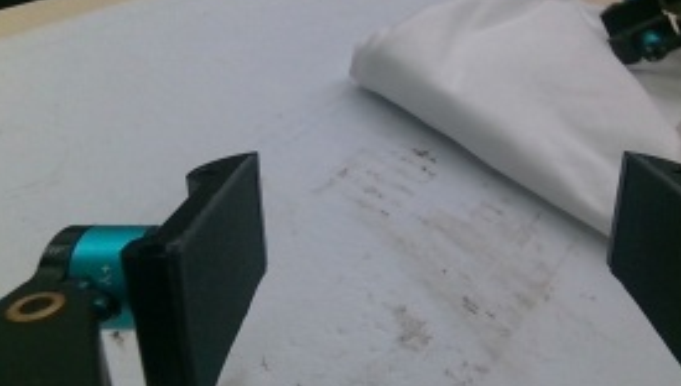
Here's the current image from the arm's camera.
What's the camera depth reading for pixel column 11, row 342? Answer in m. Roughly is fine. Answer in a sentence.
Pixel column 11, row 342 appears at a camera distance of 0.07 meters.

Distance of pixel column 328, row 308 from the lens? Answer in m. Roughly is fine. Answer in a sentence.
In this image, the depth of pixel column 328, row 308 is roughly 0.23 meters.

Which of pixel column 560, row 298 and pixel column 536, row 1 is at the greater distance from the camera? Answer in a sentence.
Between pixel column 560, row 298 and pixel column 536, row 1, the object deeper in the scene is pixel column 536, row 1.

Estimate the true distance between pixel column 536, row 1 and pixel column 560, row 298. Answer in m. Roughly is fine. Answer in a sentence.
As the crow flies, pixel column 536, row 1 to pixel column 560, row 298 is 0.25 meters.

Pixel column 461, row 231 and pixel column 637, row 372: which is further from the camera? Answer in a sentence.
Seen from the camera, of pixel column 461, row 231 and pixel column 637, row 372 the further one is pixel column 461, row 231.

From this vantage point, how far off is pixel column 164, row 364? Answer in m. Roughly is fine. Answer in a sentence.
Looking through the camera, pixel column 164, row 364 is about 0.08 meters away.

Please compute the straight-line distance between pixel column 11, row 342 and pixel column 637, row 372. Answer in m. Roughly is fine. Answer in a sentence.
The actual distance between pixel column 11, row 342 and pixel column 637, row 372 is close to 0.23 meters.

